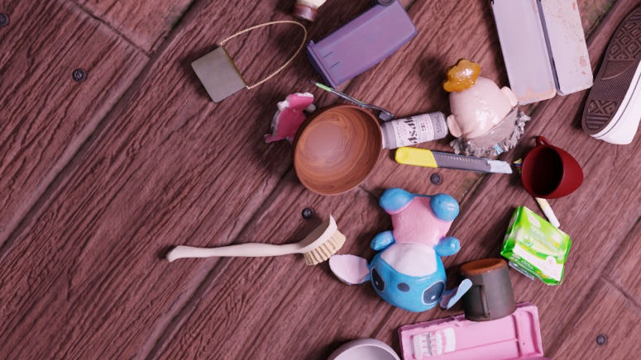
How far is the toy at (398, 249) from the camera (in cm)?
118.5
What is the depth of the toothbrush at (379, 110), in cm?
114.8
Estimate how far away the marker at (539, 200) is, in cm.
125.8
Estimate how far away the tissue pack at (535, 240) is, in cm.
122.8
